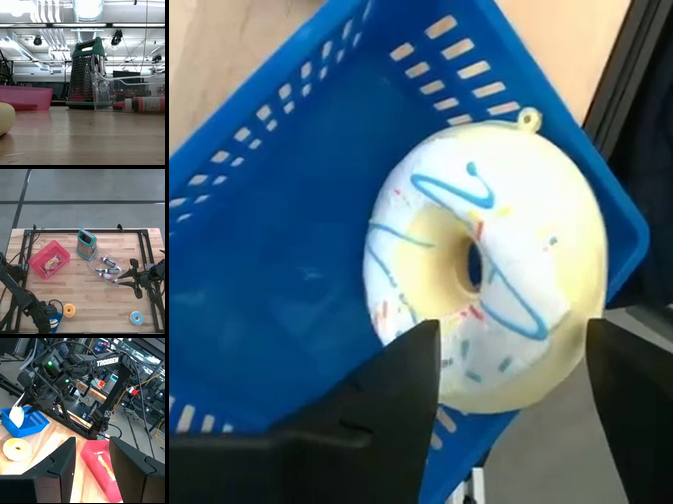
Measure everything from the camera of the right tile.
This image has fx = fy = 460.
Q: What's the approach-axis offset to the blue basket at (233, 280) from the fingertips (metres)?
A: 0.037 metres
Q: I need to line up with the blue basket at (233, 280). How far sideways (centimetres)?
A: 8.8 centimetres to the left
